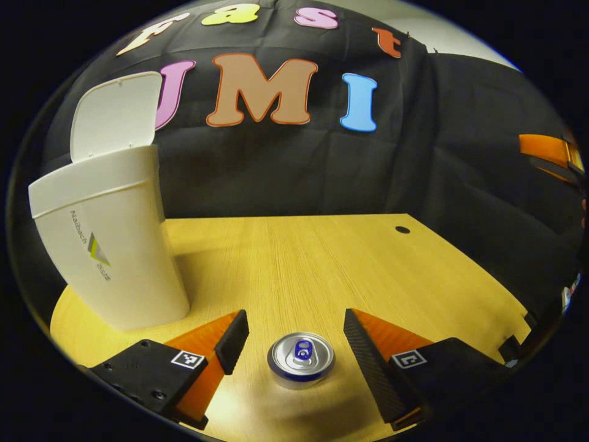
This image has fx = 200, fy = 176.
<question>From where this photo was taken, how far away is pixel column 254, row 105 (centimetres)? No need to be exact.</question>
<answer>Somewhere near 48 cm.</answer>
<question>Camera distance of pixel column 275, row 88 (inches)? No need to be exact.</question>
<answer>Estimated at 18 in.</answer>
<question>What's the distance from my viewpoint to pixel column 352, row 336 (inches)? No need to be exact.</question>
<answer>Roughly 4 in from the viewpoint.</answer>
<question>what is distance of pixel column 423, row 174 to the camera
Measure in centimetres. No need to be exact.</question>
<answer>I'd say 62 cm.</answer>
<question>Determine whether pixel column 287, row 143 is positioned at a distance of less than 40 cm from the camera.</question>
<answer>no</answer>
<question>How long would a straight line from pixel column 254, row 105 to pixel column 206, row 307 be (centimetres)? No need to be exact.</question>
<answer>Just about 60 cm.</answer>
